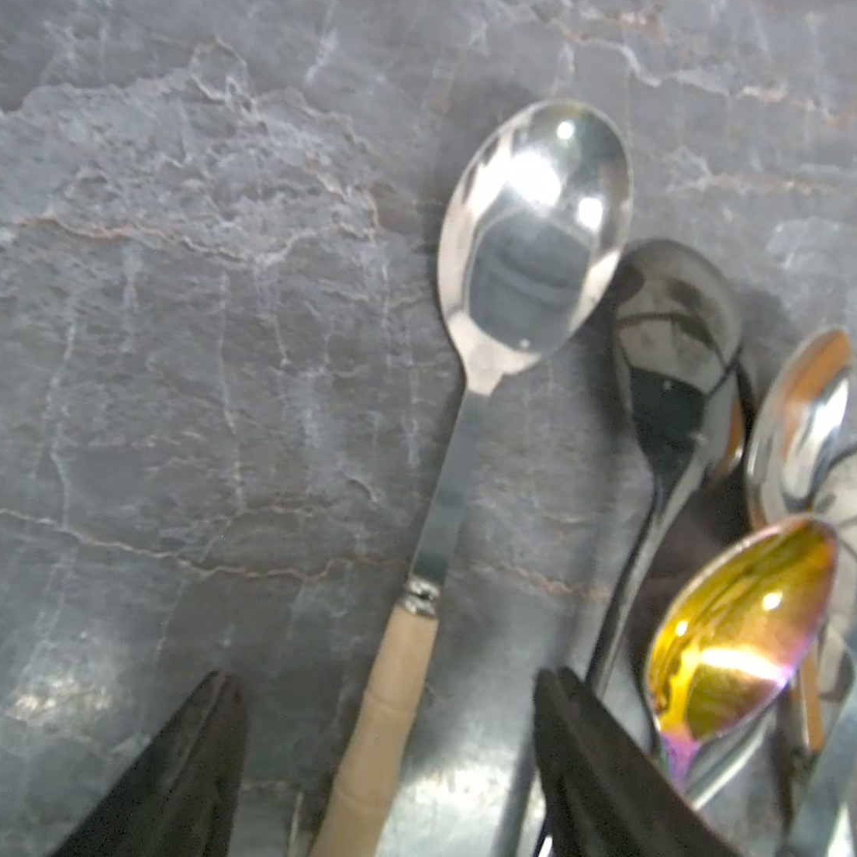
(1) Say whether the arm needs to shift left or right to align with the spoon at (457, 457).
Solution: Right.
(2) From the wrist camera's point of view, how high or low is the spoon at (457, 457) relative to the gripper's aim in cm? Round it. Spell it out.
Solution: Up three centimetres.
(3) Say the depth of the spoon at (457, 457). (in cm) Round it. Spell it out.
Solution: Eleven centimetres.
